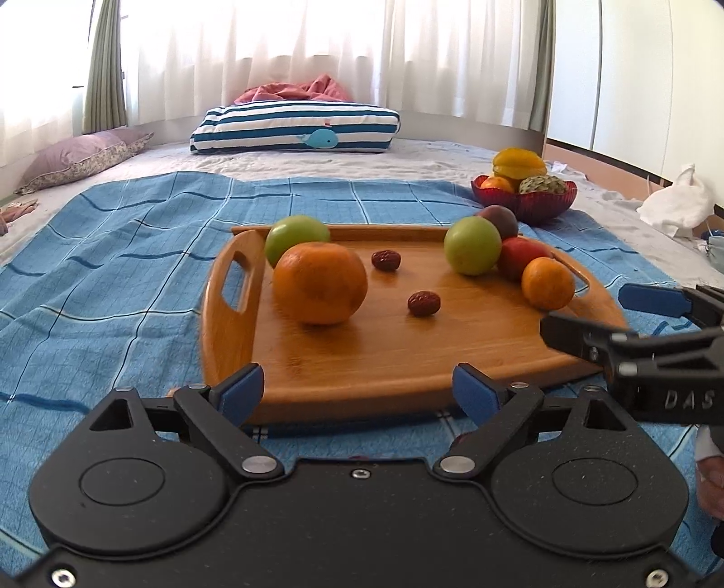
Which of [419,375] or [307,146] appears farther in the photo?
[307,146]

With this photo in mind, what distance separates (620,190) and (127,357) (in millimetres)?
1510

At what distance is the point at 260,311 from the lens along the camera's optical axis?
25.7 centimetres

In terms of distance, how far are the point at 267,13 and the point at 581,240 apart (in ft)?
5.256

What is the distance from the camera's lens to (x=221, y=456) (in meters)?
0.061

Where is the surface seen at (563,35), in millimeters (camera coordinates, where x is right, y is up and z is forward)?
(996, 1231, 1089)

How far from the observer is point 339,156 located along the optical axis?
95.3 cm

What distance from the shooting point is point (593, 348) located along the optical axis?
0.389 ft

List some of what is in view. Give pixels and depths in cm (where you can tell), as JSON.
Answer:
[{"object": "small orange", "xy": [548, 282], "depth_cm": 26.2}, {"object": "white bag", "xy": [677, 203]}, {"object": "green apple", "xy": [297, 234]}, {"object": "dark purple fruit", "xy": [500, 216], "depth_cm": 35.0}, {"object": "red bowl", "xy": [525, 198], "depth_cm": 52.1}, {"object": "red tomato", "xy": [521, 257], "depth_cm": 31.4}]

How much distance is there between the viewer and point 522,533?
3.9 cm

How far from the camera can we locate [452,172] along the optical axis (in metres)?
0.881

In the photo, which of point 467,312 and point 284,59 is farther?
point 284,59

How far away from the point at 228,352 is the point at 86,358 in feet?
0.397

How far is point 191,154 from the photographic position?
3.312ft

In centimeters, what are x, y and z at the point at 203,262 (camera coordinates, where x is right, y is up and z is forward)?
(-16.4, 2.4, 32.4)

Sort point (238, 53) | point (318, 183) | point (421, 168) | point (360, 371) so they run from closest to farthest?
point (360, 371), point (318, 183), point (421, 168), point (238, 53)

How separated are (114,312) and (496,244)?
36.4 cm

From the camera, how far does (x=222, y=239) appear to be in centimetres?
37.6
